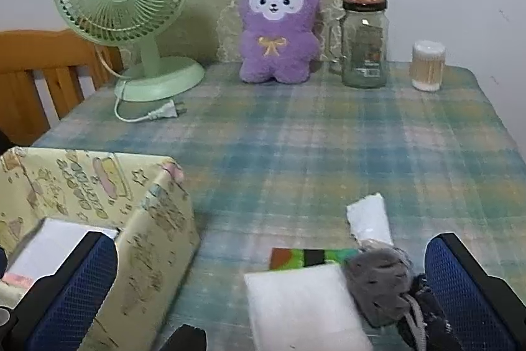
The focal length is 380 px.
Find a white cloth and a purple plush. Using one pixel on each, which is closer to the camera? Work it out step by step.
White cloth: at (312, 344), depth ≈ 21.0 cm
Purple plush: at (278, 7), depth ≈ 61.0 cm
Depths: 21.0 < 61.0
Closer to the camera: white cloth
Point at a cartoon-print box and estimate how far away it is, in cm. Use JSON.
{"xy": [43, 193], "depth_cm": 34.7}
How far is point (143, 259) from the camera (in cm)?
24.0
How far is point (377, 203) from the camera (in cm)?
34.9
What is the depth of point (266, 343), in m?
0.21
